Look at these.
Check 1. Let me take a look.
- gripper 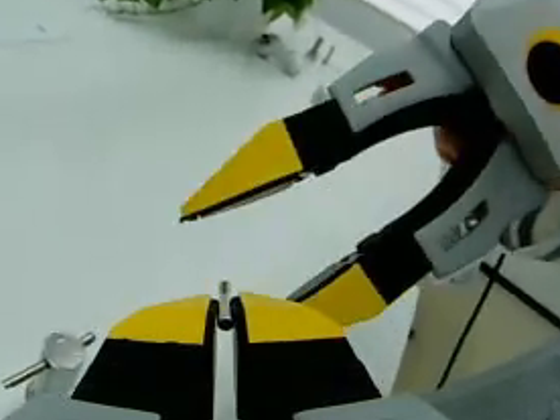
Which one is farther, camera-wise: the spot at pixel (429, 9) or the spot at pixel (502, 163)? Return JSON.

{"value": "spot at pixel (429, 9)"}

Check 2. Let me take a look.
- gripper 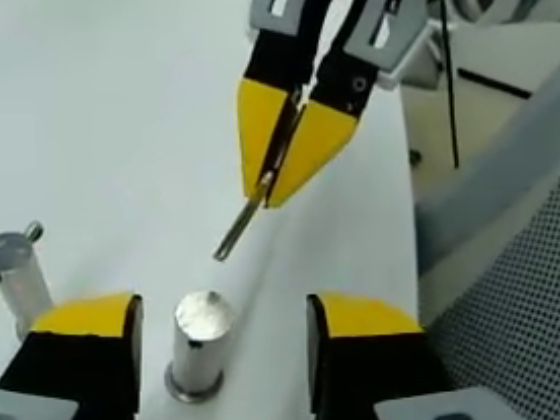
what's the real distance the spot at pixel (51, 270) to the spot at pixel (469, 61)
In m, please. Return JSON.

{"value_m": 2.56}

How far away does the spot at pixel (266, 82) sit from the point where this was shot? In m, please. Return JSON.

{"value_m": 0.17}

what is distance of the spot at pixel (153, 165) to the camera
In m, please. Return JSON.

{"value_m": 0.28}

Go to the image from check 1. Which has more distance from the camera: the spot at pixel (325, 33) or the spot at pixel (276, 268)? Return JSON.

{"value": "spot at pixel (325, 33)"}

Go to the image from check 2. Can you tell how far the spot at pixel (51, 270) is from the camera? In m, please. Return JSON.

{"value_m": 0.20}

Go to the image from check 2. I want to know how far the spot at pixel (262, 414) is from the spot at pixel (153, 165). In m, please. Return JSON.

{"value_m": 0.17}

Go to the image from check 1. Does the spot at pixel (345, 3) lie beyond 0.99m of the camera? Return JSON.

{"value": true}

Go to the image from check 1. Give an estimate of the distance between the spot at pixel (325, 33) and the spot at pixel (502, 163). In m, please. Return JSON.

{"value_m": 1.64}

